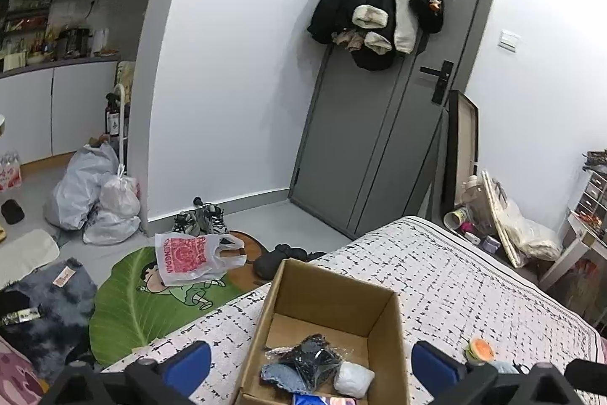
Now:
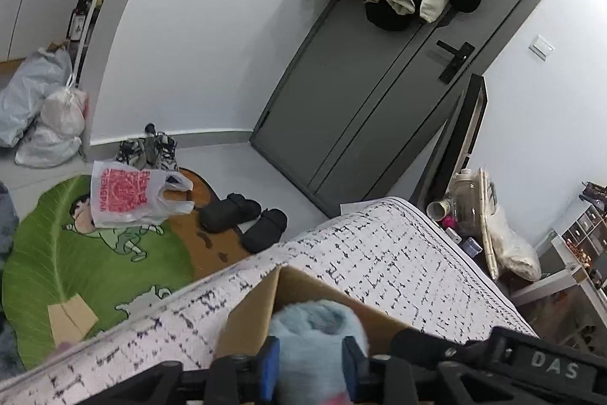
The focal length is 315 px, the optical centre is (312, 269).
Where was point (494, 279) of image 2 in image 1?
[516, 267]
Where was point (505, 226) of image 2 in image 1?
[519, 218]
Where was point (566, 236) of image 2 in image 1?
[578, 209]
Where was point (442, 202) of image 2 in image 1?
[456, 211]
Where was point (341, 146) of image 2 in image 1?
[367, 185]
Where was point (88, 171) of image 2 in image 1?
[150, 243]
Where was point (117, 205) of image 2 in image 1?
[181, 266]
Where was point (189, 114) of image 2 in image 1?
[229, 183]
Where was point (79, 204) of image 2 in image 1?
[148, 270]
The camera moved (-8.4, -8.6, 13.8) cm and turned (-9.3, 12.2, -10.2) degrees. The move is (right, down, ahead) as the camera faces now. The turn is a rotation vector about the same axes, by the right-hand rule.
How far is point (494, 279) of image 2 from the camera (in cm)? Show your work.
Match in image 1: (516, 267)
Lens distortion: too large to triangulate
Depth ≈ 84.7 cm
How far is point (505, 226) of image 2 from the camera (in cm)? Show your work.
Match in image 1: (519, 218)
Lens distortion: too large to triangulate
Depth ≈ 92.5 cm
